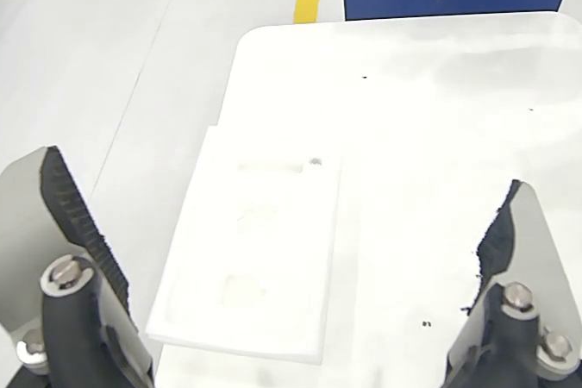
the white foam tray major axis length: 284 mm
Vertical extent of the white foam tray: 43 mm
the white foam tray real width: 201 mm
